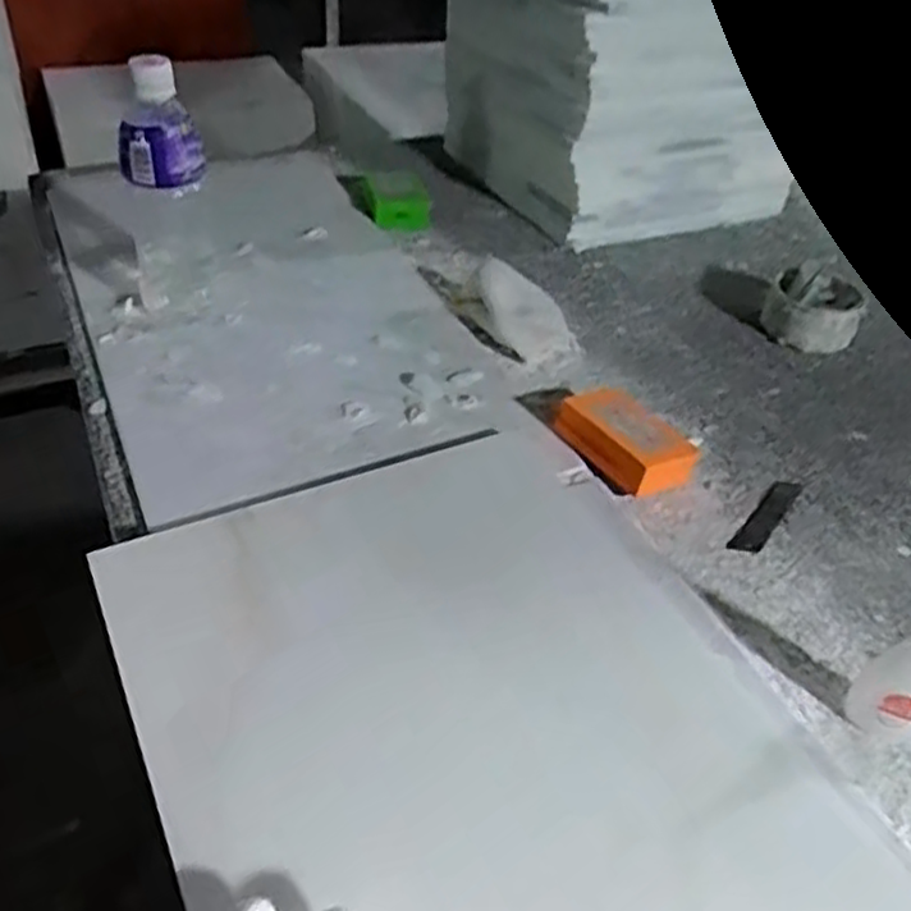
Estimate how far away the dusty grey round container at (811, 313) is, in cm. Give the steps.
Endpoints: (768, 289), (856, 333)
Real size ≈ 9.2 cm
Size in pixels = √((856 − 768)² + (333 − 289)²) = 98 px
Focal length ≈ 880 px
Depth = focal length × real size ÷ size in pixels = 880 × 9.2 ÷ 98 = 82.6 cm
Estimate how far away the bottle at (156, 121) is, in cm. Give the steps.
Endpoints: (161, 54), (161, 189)
Real size ≈ 9.8 cm
Size in pixels = 189 − 54 = 135 px
Depth = focal length × real size ÷ size in pixels = 880 × 9.8 ÷ 135 = 63.9 cm
